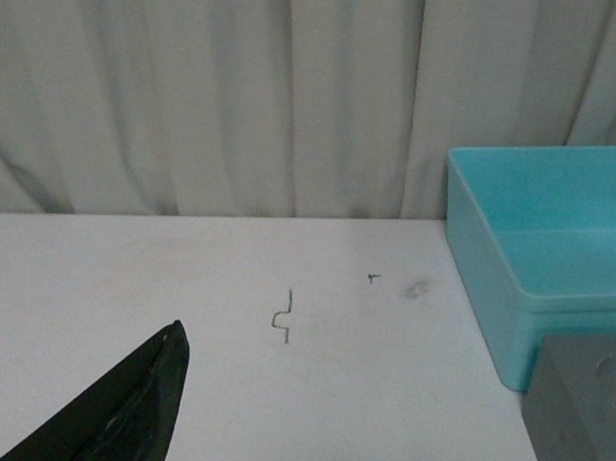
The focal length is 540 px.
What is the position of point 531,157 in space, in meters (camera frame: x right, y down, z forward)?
(0.228, -0.075, 0.534)

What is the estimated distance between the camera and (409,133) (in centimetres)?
54.4

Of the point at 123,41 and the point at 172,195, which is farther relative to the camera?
the point at 172,195

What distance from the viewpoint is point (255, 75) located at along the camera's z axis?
519 millimetres

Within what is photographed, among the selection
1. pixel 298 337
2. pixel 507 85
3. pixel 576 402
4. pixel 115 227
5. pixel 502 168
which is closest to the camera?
pixel 576 402

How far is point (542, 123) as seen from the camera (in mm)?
535

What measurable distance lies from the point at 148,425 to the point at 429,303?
1.398 ft

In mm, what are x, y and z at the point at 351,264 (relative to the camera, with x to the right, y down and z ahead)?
(44, 34, 544)

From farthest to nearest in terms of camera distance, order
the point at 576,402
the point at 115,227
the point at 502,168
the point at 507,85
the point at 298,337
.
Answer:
the point at 115,227, the point at 502,168, the point at 507,85, the point at 298,337, the point at 576,402

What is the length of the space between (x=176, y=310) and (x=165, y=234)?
0.130 m

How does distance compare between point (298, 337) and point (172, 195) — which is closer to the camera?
point (298, 337)

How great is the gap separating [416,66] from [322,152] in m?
0.128

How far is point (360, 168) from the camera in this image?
22.58 inches

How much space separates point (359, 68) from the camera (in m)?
0.503

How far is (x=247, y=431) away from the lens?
384mm

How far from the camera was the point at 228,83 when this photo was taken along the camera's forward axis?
52.3 centimetres

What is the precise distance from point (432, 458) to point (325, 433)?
75 mm

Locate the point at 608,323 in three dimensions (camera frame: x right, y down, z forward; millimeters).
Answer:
(202, 63, 348)

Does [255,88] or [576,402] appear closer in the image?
[576,402]

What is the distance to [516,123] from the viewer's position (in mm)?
528

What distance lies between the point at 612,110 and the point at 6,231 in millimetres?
655

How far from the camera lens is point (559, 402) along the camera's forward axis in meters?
0.316

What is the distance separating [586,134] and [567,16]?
0.124 metres
